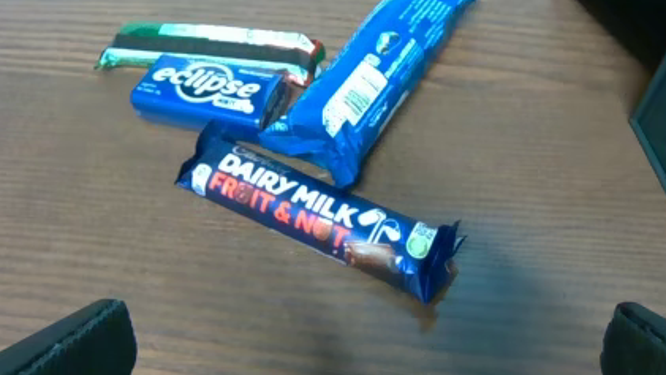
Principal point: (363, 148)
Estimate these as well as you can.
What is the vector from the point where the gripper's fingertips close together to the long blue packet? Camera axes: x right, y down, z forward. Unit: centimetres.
0.7, -7.0, 16.6
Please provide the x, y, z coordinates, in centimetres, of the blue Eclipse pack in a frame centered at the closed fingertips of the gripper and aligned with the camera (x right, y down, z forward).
-8.3, -6.6, 18.5
